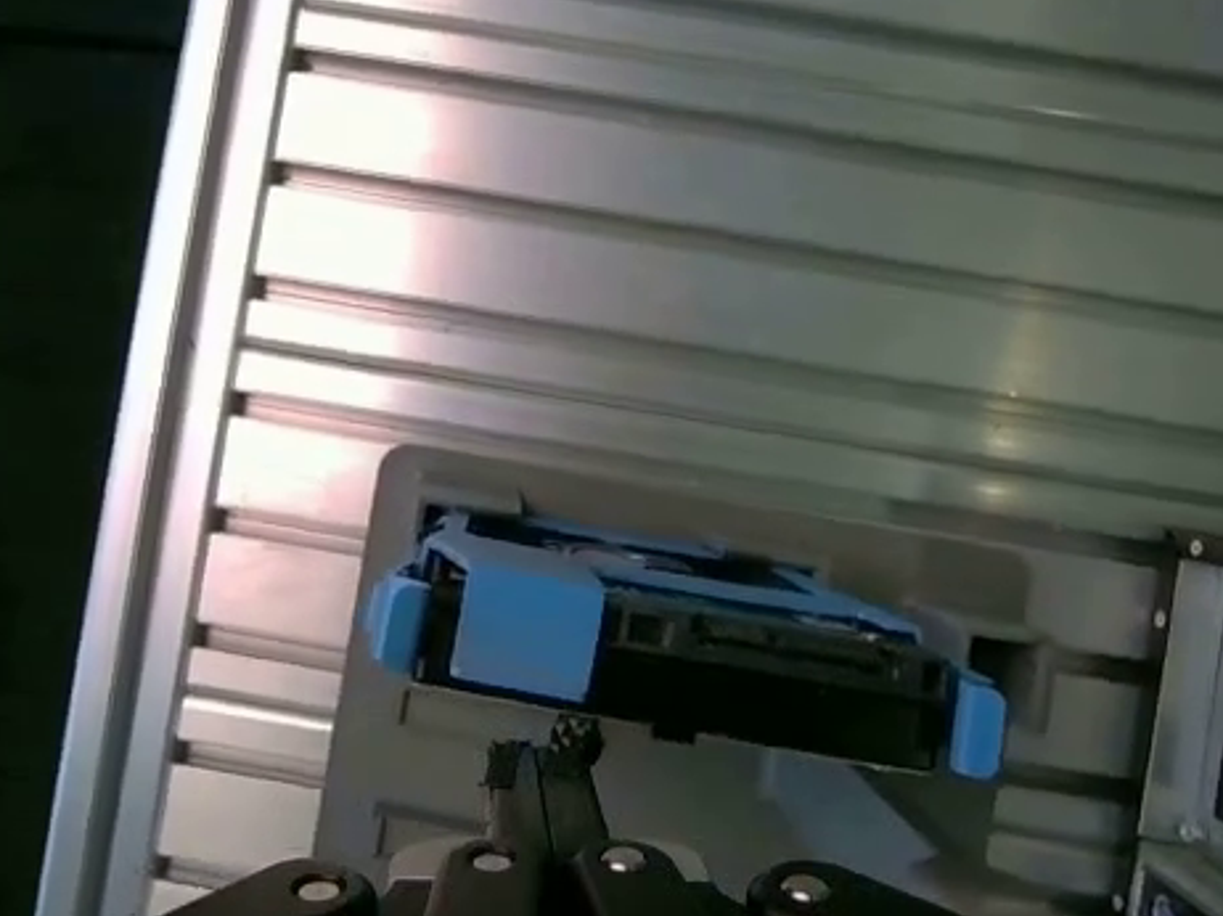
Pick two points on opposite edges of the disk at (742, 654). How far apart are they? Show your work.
True size ≈ 11.4 cm
Edge pixels: (378, 585), (1005, 704)
Apparent size = √((1005 - 378)² + (704 - 585)²) = 638 px
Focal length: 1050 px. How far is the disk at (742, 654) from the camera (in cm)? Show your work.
Depth = focal length × true size / apparent size = 1050 × 11.4 / 638 = 18.8 cm
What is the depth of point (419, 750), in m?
0.339
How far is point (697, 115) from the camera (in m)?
0.354
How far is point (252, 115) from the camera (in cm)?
35.9
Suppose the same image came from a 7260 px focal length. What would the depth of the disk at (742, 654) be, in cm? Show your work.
Depth = focal length × true size / apparent size = 7260 × 11.4 / 638 = 129.7 cm
